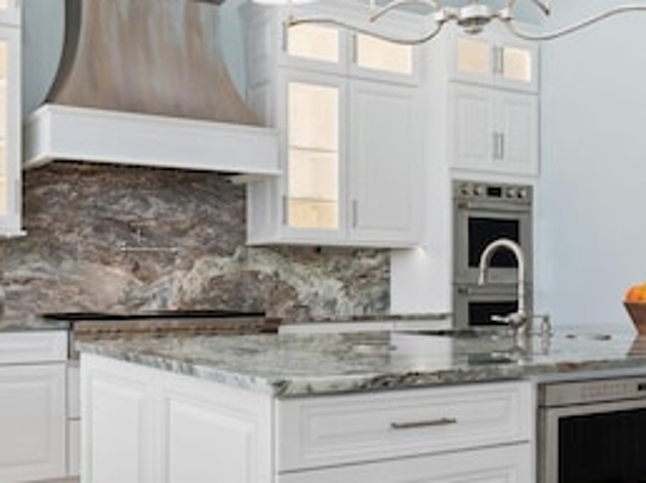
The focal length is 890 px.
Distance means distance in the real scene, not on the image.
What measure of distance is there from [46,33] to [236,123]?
3.60 feet

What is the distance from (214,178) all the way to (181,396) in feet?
10.3

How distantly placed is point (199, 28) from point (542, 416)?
3.29m

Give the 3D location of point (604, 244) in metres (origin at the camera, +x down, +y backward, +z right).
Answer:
(0.03, -5.63, 1.70)

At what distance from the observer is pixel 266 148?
479cm

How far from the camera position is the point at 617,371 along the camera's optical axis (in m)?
2.31

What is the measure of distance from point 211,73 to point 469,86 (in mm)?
1725

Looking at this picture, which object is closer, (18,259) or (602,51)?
(18,259)

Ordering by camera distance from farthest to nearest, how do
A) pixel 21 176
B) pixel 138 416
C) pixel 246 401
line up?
1. pixel 21 176
2. pixel 138 416
3. pixel 246 401

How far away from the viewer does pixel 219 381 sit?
189cm

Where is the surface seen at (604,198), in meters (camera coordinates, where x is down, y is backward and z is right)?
(-0.25, -5.63, 1.69)

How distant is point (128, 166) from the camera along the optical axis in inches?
190

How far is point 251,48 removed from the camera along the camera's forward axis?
5242 mm

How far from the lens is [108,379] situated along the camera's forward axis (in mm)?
2398

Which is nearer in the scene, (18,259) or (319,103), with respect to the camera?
(18,259)

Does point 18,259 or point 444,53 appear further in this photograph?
point 444,53

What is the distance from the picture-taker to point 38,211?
4.49m

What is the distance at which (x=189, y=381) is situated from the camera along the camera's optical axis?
2.04 m

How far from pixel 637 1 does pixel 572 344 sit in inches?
138

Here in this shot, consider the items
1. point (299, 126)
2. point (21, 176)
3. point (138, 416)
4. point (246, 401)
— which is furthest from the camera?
point (299, 126)

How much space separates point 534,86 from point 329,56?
1550 mm

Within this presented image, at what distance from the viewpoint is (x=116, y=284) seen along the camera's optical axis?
471cm

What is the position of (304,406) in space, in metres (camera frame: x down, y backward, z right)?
(0.33, -1.77, -0.04)
